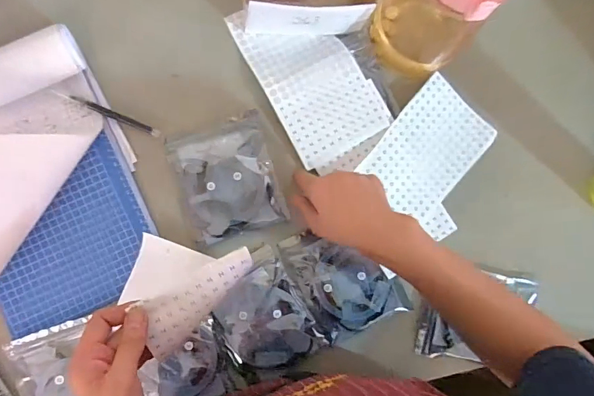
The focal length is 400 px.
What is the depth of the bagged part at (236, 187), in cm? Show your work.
Edge pixels: (214, 128), (246, 232)
True size across the view ≈ 13.9 cm
Size in pixels = √((246 - 214)² + (232 - 128)²) = 109 px
Depth = focal length · true size / size in pixels = 400 · 13.9 / 109 = 51.0 cm
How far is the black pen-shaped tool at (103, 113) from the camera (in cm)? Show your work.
Edge pixels: (59, 93), (157, 134)
True size across the view ≈ 13.3 cm
Size in pixels = √((157 - 59)² + (134 - 93)²) = 106 px
Depth = focal length · true size / size in pixels = 400 · 13.3 / 106 = 50.2 cm
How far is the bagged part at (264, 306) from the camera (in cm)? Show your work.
Edge pixels: (241, 280), (293, 366)
True size across the view ≈ 12.6 cm
Size in pixels = √((293 - 241)² + (366 - 280)²) = 100 px
Depth = focal length · true size / size in pixels = 400 · 12.6 / 100 = 50.4 cm
